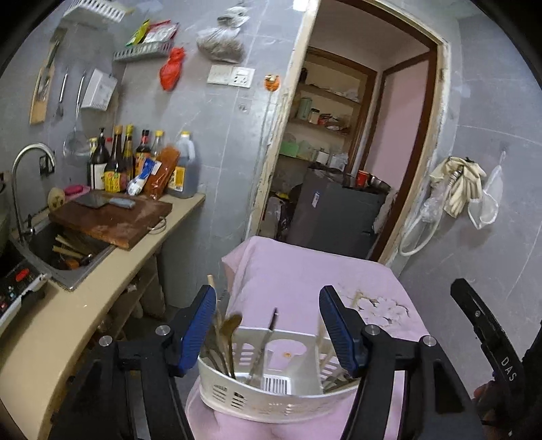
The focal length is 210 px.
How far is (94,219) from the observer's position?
1.390 ft

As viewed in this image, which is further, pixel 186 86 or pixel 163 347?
pixel 186 86

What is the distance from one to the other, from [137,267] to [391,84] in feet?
7.067

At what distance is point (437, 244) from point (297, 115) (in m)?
1.672

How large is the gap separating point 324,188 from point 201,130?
0.784 meters

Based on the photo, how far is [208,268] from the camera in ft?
3.291

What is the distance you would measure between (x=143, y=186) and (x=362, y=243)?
4.383ft

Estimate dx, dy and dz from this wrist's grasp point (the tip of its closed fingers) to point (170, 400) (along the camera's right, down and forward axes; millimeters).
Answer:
(-28, 13, -89)

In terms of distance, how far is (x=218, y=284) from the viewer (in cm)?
104.5

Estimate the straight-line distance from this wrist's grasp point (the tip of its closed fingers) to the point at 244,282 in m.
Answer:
0.330

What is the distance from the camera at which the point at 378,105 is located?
4.845ft

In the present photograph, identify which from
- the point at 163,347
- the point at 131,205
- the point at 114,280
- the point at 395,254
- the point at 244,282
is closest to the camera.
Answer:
the point at 163,347

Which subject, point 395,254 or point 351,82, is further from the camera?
point 351,82

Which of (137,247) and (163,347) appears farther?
(137,247)

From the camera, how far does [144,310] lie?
101.1 centimetres

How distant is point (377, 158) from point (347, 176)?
1.061 feet

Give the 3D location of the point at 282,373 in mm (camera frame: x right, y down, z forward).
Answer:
(20, 194, 248)

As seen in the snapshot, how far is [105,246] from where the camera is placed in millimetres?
388

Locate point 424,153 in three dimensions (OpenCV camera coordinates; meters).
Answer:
(0.755, -0.398, 0.732)

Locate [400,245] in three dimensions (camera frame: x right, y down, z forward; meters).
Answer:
(0.660, 0.048, 0.891)

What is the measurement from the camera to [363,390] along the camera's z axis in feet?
0.151

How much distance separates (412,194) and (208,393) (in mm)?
1079

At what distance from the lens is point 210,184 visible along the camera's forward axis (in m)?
0.817

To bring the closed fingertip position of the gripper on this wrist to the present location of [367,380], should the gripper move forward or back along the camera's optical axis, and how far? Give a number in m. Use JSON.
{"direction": "back", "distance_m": 0.081}

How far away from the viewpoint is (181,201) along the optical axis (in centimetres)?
71.6

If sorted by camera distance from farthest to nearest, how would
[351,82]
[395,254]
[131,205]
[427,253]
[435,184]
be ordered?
[351,82] → [395,254] → [427,253] → [435,184] → [131,205]

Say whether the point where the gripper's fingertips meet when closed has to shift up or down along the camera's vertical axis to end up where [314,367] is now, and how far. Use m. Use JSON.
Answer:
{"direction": "down", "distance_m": 0.111}
